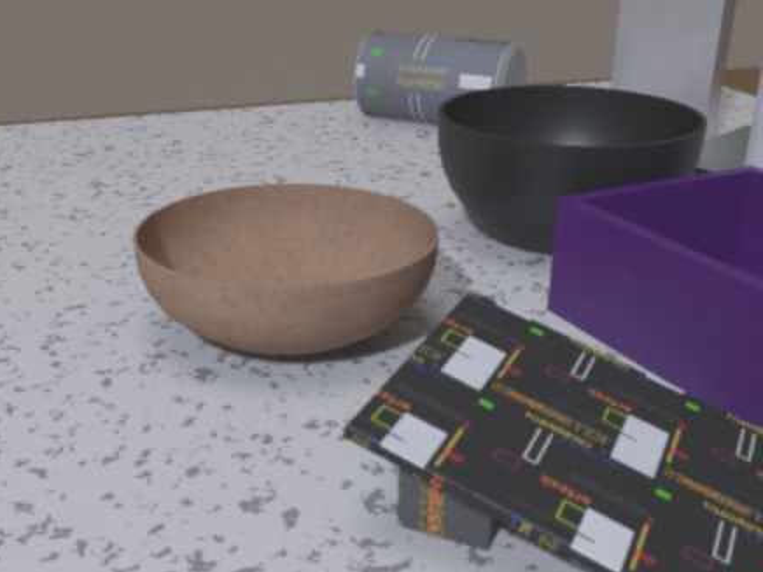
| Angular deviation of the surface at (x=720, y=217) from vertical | 0 degrees |
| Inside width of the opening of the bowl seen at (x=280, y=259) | 130 millimetres |
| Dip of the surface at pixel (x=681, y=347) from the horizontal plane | 90 degrees |
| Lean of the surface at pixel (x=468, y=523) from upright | 0 degrees |
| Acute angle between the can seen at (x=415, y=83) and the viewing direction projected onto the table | 65 degrees |
